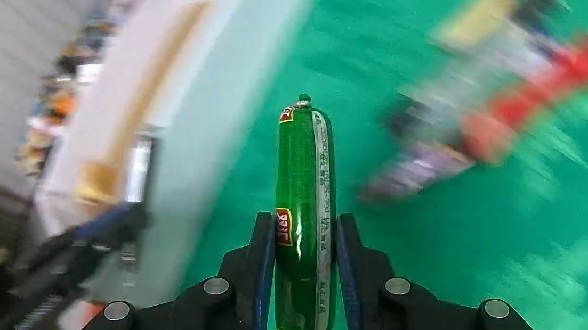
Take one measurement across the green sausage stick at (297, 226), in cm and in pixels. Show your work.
Physical size ≈ 2.1 cm
Edges: (275, 226), (333, 227)
Apparent size = √((333 - 275)² + (227 - 226)²) = 58 px
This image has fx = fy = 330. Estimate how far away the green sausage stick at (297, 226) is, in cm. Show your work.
Distance = focal length · physical size / apparent size = 330 · 2.1 / 58 = 11.9 cm
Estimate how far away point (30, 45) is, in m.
2.023
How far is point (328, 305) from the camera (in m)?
0.108
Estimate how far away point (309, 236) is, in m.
0.113
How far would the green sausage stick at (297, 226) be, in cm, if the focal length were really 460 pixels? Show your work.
Distance = focal length · physical size / apparent size = 460 · 2.1 / 58 = 16.7 cm
